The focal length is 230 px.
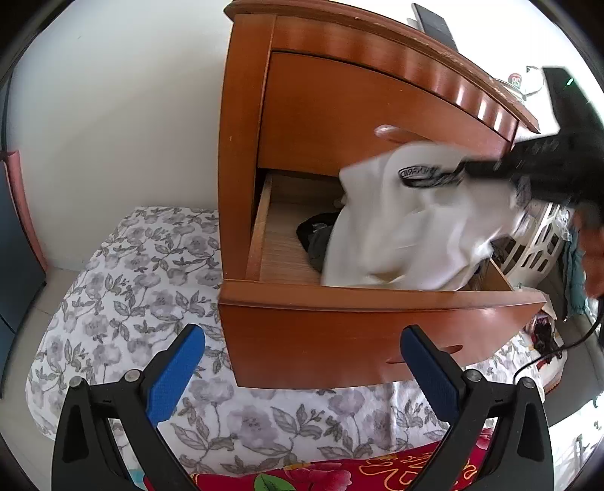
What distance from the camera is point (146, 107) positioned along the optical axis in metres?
0.454

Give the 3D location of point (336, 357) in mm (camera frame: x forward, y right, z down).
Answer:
(169, 28, 77)

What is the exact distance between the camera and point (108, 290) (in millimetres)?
390

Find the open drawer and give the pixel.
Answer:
[378, 325]

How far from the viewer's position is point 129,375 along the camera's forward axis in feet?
0.201

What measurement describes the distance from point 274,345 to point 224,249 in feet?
0.734

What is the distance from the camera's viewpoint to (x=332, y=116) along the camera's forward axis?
0.231 metres

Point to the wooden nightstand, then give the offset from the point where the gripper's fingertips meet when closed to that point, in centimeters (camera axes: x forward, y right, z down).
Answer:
(242,150), offset (11.6, -6.9, -16.3)

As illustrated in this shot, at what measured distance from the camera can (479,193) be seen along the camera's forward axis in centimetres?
14.7

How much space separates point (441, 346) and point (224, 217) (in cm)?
30.4

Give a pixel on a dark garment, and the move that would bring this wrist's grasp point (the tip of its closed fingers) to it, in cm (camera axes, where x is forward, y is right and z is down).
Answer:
[315,235], offset (18.5, 2.0, -6.7)

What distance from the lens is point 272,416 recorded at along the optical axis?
0.295m

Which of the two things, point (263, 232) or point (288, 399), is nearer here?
point (263, 232)

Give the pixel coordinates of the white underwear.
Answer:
[412,222]

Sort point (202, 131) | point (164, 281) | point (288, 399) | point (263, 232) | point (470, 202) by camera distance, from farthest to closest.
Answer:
1. point (202, 131)
2. point (164, 281)
3. point (288, 399)
4. point (263, 232)
5. point (470, 202)

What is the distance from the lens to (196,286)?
1.497ft

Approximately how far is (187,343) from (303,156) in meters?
0.242

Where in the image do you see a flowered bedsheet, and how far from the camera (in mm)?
(132, 271), 446 mm

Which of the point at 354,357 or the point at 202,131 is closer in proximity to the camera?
the point at 354,357

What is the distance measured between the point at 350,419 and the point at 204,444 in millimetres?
232

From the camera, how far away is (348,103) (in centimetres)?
21.9

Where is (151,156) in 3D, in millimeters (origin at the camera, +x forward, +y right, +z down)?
(562, -469, -324)
